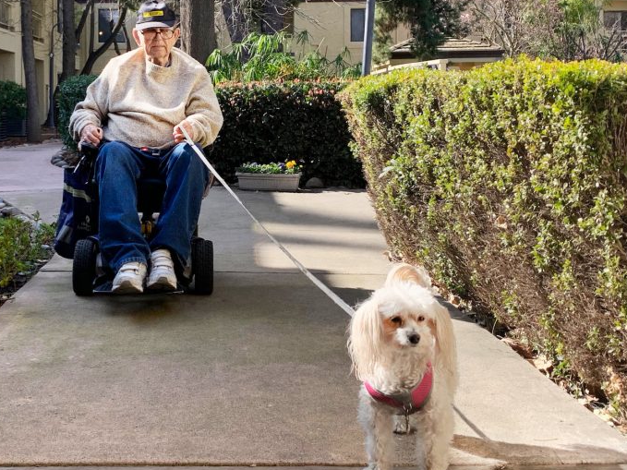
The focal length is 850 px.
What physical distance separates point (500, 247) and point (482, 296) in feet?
2.01

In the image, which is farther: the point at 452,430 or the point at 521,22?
the point at 521,22

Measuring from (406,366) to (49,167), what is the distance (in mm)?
12534

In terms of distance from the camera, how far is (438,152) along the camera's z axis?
16.4 ft

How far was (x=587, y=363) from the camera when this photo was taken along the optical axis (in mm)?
3589

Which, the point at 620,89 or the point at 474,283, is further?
the point at 474,283

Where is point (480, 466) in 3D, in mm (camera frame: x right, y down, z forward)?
(596, 827, 3038)

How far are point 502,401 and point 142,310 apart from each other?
7.31ft

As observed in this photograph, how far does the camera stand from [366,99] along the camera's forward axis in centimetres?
645

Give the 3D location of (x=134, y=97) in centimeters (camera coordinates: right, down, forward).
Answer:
(-114, -88, 539)

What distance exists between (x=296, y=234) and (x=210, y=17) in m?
5.78

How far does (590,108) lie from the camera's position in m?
3.14

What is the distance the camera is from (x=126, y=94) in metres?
5.42

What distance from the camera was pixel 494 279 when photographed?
14.7 feet

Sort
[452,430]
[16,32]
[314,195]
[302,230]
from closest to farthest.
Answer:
[452,430], [302,230], [314,195], [16,32]

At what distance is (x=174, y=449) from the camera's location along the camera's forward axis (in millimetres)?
3068

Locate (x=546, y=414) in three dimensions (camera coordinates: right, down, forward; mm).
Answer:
(962, 741, 3526)

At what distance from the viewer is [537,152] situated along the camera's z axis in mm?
3615

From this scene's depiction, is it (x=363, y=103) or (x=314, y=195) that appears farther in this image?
(x=314, y=195)

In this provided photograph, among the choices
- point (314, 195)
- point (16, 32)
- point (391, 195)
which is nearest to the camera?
point (391, 195)

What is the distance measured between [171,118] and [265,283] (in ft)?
4.24

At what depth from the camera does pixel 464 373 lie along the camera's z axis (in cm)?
403

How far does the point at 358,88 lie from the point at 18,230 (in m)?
3.01
